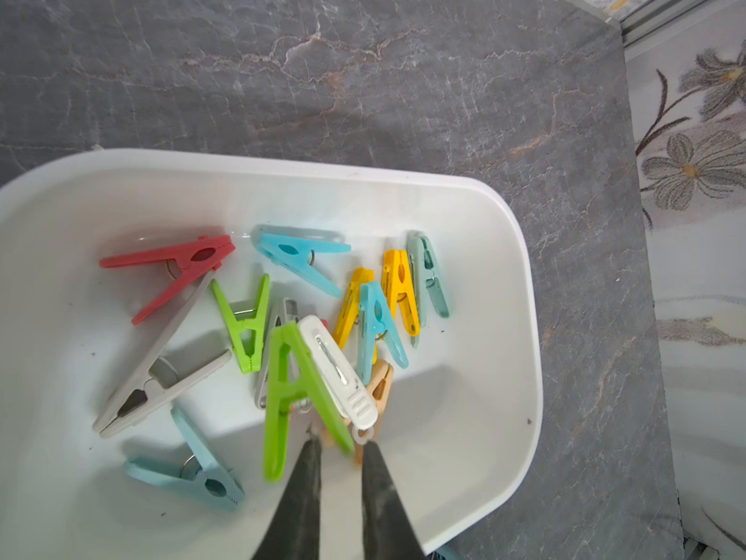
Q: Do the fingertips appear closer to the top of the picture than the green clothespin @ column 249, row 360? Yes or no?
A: no
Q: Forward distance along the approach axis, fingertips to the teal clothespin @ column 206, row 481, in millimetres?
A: 29 millimetres
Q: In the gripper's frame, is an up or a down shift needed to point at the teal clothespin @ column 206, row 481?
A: down
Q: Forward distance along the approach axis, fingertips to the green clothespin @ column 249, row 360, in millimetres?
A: 62 millimetres
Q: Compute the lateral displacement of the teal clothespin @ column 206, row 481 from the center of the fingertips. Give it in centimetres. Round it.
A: 6 centimetres to the left
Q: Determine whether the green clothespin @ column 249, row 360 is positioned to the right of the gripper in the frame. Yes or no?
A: no
